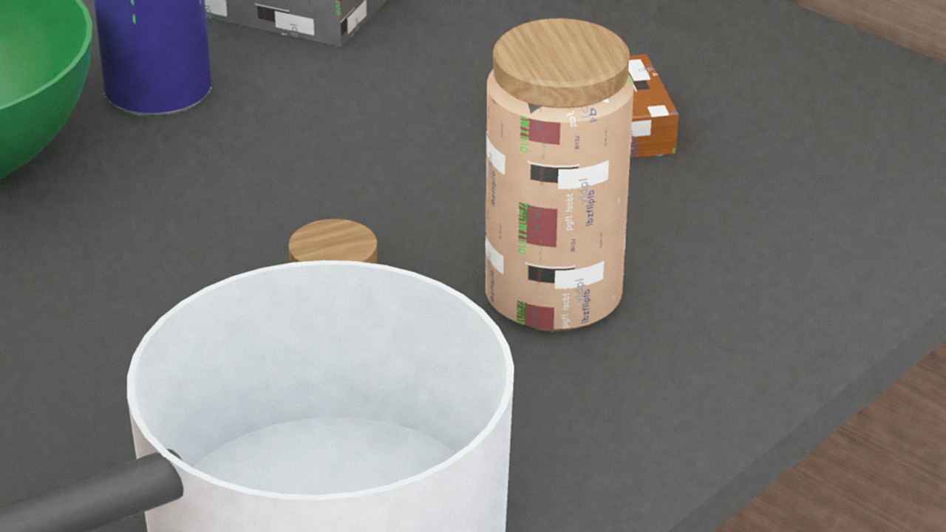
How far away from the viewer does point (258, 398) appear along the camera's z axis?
1.028 metres

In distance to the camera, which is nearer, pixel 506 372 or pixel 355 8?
pixel 506 372

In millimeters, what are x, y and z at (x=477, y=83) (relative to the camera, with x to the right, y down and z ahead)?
(3, -115, 1322)

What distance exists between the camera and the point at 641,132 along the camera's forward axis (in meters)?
1.241

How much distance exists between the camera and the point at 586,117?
1.032 m

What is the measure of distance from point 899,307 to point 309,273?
0.334 metres

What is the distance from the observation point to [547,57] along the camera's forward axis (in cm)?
104.2

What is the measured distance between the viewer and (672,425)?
1.048m

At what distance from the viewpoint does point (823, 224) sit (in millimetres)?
1195

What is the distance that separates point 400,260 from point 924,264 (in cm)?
28.9

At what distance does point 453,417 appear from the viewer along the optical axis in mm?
1015

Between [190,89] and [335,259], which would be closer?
[335,259]

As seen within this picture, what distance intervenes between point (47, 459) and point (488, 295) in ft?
0.817

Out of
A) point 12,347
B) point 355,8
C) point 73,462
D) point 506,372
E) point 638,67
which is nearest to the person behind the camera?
point 506,372

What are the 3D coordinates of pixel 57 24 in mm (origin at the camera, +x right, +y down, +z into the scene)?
(-250, -145, 1266)

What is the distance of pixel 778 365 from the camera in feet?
3.571

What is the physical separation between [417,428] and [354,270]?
0.300 ft

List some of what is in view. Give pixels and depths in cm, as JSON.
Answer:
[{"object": "pot", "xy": [307, 412], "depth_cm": 104.3}]
